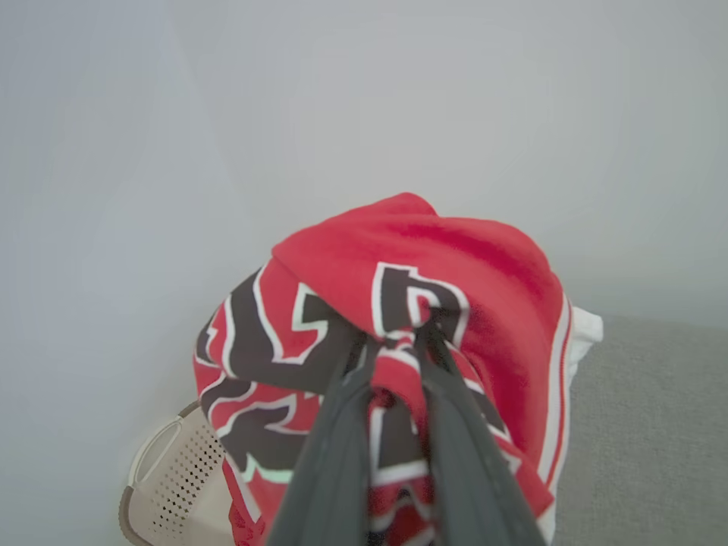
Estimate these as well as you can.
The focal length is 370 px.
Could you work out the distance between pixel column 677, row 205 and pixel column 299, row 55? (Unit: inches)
Roughly 19.9 in in a straight line.
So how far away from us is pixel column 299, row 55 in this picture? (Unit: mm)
The depth is 483 mm.
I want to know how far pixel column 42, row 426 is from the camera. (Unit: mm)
496 mm or so.
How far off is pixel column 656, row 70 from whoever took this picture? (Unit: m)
It's 0.339 m away.
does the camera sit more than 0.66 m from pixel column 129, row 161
no
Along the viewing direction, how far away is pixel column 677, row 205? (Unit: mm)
Approximately 405 mm.
